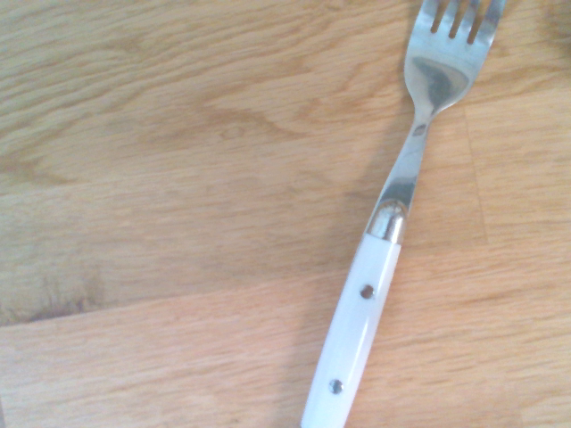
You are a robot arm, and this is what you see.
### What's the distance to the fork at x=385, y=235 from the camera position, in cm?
18.8

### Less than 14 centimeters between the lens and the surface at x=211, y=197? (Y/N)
N.

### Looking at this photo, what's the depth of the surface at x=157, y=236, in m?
0.211

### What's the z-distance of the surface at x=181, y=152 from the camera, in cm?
20.9

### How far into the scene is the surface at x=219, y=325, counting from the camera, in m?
0.209

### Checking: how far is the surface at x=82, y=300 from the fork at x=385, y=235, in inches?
4.8

